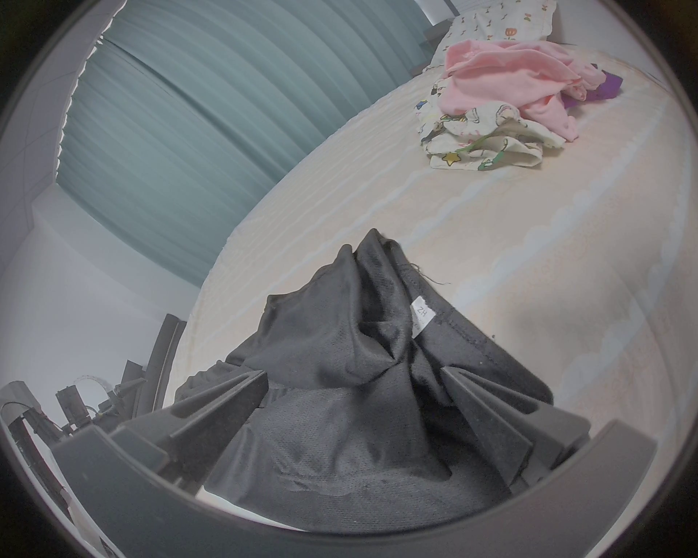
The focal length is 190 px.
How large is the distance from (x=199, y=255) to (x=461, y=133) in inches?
90.98

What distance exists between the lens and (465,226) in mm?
131

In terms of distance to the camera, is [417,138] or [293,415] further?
[417,138]

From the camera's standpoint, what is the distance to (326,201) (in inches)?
13.08

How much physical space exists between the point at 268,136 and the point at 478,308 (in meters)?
1.490

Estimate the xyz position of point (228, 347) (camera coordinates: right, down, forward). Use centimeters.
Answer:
(-21.8, 12.2, 29.2)

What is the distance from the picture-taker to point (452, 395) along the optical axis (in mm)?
76

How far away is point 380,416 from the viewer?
9.2 cm

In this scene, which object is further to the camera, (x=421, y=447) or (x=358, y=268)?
(x=358, y=268)

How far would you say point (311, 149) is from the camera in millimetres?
1140

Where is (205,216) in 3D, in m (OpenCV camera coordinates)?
(-1.283, -0.562, 1.382)

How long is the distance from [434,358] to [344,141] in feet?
2.189

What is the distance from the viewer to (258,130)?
0.978 m

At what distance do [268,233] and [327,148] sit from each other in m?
0.466

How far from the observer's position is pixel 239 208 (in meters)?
1.391

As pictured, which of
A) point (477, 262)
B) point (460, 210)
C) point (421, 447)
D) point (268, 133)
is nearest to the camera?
point (421, 447)

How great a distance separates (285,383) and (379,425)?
0.303 feet

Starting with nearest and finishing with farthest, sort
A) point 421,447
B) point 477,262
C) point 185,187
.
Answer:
point 421,447 < point 477,262 < point 185,187

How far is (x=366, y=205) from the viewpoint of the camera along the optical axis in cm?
23.6

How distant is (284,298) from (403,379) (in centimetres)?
15.5

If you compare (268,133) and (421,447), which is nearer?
(421,447)

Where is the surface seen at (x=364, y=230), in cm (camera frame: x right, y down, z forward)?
(1.6, -5.6, 21.1)

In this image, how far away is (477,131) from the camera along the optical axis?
0.410 ft
